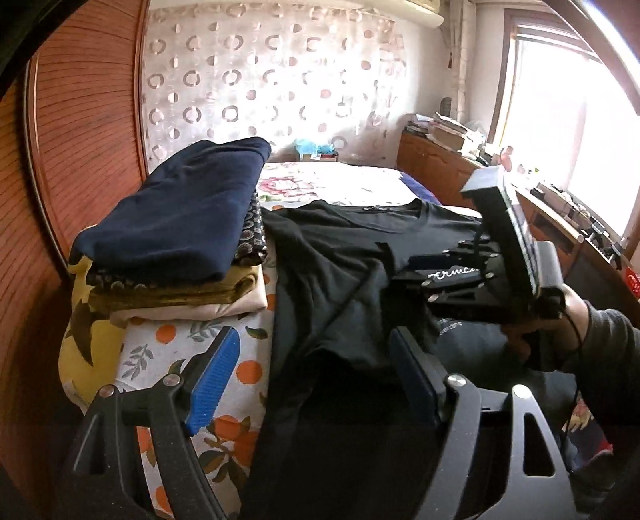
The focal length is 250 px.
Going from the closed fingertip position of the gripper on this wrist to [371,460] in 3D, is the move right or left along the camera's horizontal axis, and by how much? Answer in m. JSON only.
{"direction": "right", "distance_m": 0.036}

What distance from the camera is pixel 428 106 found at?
5.875ft

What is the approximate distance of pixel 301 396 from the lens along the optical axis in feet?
0.49

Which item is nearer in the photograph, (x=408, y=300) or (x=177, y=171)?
(x=408, y=300)

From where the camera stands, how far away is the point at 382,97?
66.12 inches

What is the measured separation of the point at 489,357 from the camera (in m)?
0.19

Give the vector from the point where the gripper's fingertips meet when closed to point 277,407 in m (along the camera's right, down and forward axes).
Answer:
(-0.024, 0.055, 0.015)

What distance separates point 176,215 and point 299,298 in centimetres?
13.3

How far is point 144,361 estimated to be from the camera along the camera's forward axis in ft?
0.51

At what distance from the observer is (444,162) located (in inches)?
61.11

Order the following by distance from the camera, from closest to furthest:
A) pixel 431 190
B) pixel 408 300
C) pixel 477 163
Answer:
pixel 408 300, pixel 477 163, pixel 431 190

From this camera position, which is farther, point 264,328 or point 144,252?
point 264,328

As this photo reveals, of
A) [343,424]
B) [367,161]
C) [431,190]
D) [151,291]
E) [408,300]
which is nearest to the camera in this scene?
[343,424]

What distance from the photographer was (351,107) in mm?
1717

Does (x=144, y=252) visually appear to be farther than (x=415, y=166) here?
No

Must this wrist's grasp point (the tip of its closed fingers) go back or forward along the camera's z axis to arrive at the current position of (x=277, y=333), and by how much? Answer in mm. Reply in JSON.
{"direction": "forward", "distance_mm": 59}

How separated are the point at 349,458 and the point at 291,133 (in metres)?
2.07

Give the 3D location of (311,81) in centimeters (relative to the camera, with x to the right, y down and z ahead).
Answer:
(-2.4, -146.9, 151.7)

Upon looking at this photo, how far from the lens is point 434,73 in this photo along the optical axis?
5.106 feet

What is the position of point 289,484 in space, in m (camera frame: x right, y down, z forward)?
(-0.015, 0.126, 0.106)

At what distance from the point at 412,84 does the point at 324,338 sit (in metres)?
2.40

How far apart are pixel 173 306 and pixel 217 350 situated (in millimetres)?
118

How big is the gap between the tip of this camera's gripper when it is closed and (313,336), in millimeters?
61

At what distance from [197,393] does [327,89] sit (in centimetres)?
212.3

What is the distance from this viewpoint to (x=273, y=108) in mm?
1607

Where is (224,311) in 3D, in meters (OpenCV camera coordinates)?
(-0.075, 0.033, 0.196)

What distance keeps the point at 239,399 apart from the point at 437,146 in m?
2.04
